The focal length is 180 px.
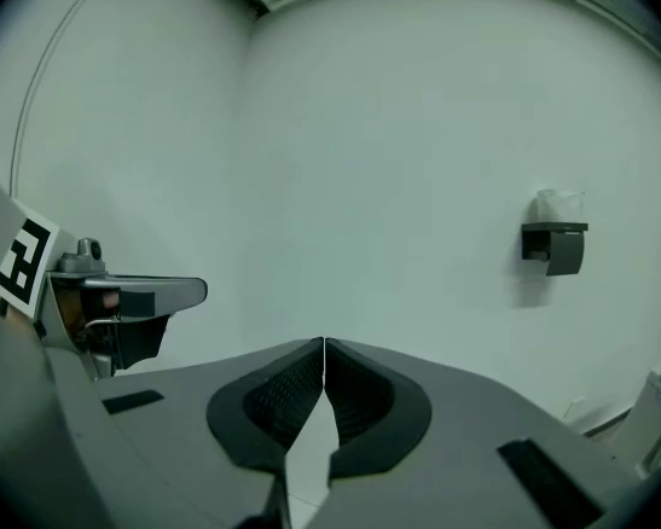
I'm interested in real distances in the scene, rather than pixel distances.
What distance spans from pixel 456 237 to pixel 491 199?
0.150 m

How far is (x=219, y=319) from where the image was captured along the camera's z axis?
2.157 ft

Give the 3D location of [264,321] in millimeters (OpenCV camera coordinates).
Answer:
(-272, 239, 718)

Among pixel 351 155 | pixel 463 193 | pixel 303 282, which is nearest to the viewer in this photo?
pixel 463 193

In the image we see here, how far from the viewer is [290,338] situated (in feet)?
2.245

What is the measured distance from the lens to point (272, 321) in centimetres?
70.2

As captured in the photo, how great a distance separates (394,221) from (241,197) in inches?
23.76

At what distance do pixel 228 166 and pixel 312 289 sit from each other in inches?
24.86

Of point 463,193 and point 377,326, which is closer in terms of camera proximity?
point 463,193

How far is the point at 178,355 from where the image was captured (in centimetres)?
47.8

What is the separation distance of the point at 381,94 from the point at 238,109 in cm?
65.7

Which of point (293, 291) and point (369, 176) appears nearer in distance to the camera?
point (369, 176)

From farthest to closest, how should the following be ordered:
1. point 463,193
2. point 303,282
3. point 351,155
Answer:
point 303,282
point 351,155
point 463,193

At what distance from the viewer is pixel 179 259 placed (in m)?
0.503

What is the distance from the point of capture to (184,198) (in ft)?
1.640

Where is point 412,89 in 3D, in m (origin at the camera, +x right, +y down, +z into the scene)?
(0.264, -0.543, 0.403)

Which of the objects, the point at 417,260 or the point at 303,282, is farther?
the point at 303,282

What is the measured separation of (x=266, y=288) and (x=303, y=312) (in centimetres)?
17.8

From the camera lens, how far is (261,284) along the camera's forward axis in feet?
2.280

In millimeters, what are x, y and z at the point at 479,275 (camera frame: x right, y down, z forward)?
(417, 38, 436)

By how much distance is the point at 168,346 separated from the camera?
0.451 m

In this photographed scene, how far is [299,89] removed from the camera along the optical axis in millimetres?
529

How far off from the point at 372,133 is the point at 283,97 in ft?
1.408
